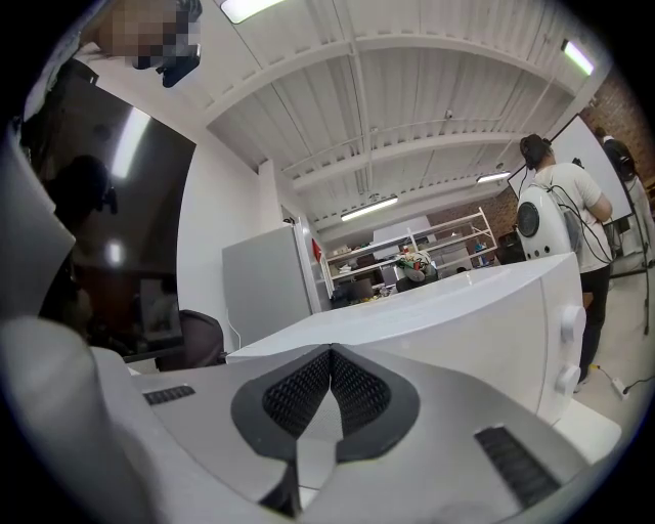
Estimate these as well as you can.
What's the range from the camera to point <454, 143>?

1.69 m

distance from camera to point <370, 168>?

2.02 m

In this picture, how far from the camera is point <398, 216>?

3.60 m

